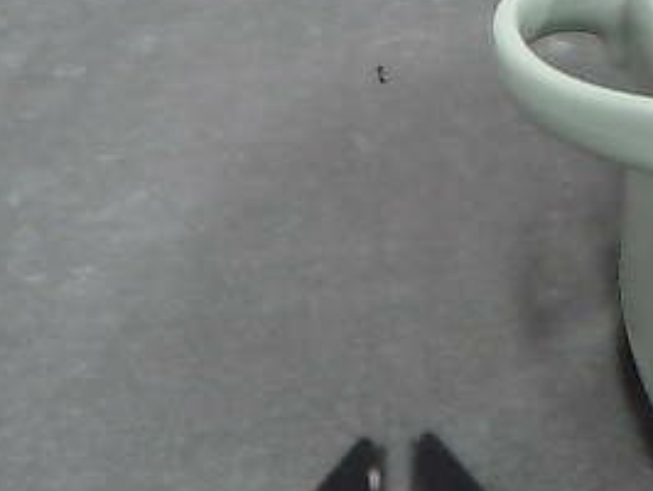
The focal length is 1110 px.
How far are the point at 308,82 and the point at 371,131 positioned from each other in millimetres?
56

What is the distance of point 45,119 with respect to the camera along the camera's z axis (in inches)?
18.74

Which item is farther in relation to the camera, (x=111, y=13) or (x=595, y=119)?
(x=111, y=13)

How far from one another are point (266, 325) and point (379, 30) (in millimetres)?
214

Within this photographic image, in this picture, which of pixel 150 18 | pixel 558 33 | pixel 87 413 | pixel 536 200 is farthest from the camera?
pixel 150 18

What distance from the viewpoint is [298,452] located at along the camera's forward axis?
0.974 feet

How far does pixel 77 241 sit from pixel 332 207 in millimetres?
89

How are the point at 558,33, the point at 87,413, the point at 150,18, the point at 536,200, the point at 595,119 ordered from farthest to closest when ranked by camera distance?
the point at 150,18 → the point at 536,200 → the point at 87,413 → the point at 558,33 → the point at 595,119

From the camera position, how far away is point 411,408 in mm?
304

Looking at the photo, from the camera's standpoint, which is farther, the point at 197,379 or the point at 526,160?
the point at 526,160

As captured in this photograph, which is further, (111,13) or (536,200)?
(111,13)

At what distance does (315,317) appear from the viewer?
0.343 m

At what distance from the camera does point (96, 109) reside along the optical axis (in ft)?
1.573

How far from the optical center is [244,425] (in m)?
0.309

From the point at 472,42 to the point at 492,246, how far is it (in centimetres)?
15.9

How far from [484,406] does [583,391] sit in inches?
1.07

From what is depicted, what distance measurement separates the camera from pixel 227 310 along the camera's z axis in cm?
35.1

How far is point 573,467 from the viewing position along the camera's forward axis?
0.279m

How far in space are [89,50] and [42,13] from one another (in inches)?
2.41

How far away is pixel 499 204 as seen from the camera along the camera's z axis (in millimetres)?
380

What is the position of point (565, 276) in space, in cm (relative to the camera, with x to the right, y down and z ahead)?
(7.4, 1.0, 34.3)

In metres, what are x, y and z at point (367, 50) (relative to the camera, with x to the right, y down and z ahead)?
(0.018, -0.088, 0.496)

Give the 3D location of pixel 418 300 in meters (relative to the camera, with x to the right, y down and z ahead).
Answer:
(0.028, 0.017, 0.343)
